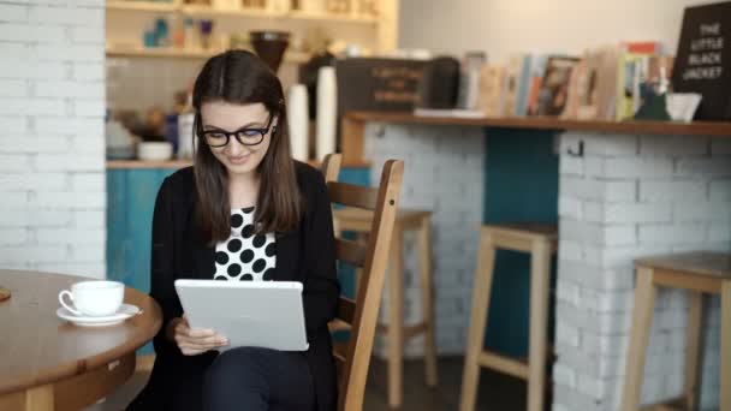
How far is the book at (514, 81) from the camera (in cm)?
401.2
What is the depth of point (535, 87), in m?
3.852
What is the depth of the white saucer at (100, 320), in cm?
164.7
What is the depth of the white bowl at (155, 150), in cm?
393.9
